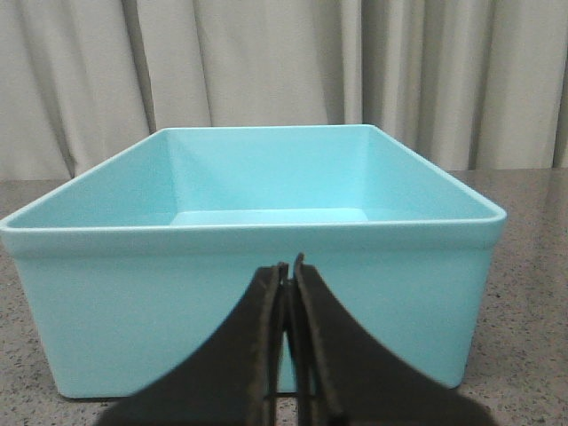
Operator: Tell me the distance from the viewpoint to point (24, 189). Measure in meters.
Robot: 0.64 meters.
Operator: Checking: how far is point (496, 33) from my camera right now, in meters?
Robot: Somewhere near 0.67 meters.
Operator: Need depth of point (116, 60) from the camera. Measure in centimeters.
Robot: Its depth is about 63 centimeters.
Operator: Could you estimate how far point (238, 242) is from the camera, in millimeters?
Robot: It's 198 millimeters away.
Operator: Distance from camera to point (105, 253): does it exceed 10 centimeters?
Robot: Yes
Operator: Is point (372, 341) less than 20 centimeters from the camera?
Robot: Yes
